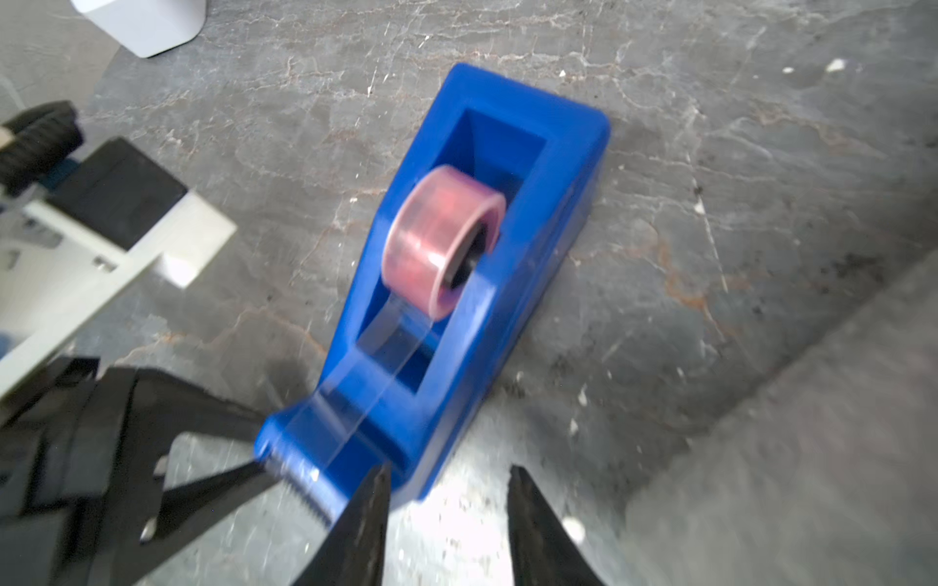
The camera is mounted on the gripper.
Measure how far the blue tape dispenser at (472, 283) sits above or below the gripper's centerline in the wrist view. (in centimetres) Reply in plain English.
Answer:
A correction of 4.6 cm up.
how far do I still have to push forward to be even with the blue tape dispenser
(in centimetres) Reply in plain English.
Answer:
About 2.7 cm, forward only.
